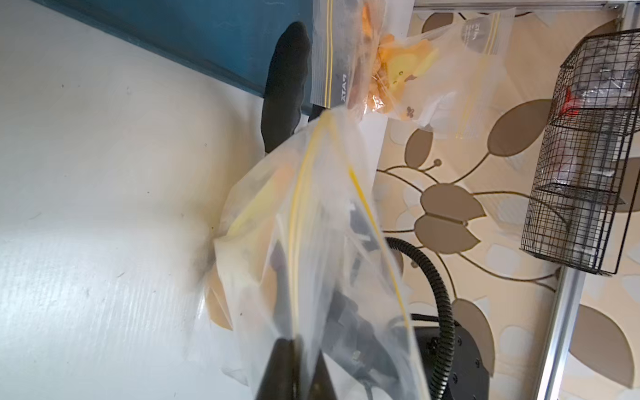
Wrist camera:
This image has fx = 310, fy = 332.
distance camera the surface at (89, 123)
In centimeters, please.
13.2
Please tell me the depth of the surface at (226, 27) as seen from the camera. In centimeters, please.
18.9
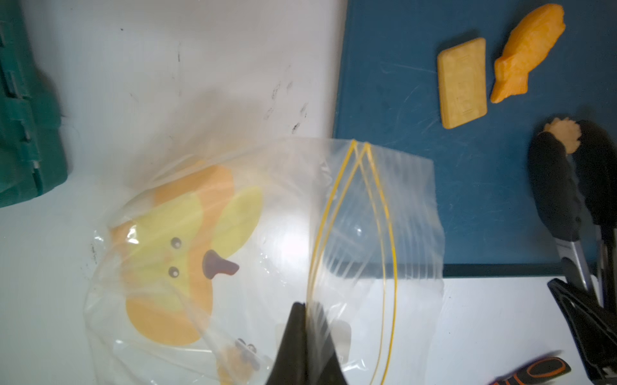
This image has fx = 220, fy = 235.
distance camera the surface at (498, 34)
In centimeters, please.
17.0
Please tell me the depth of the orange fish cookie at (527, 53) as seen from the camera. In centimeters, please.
16.3
